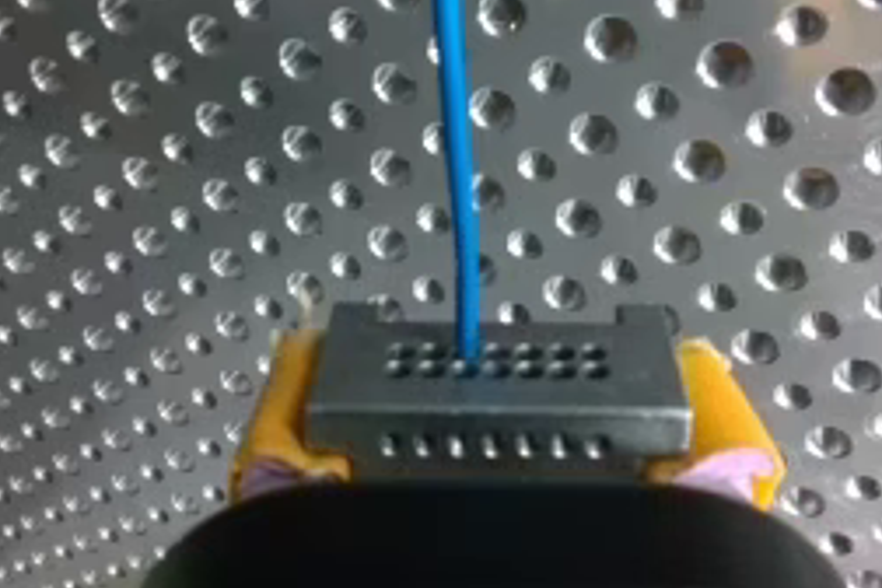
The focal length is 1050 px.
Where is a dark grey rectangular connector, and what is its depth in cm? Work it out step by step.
Position in the image: (565, 407)
Edge pixels: (313, 391), (684, 395)
Apparent span = √((684 - 313)² + (395 - 391)²) = 371 px
Physical span ≈ 4.0 cm
Distance from the camera = focal length · physical span / apparent span = 1050 · 4.0 / 371 = 11.3 cm
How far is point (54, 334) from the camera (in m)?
0.287
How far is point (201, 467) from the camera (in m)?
0.302
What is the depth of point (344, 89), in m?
0.209
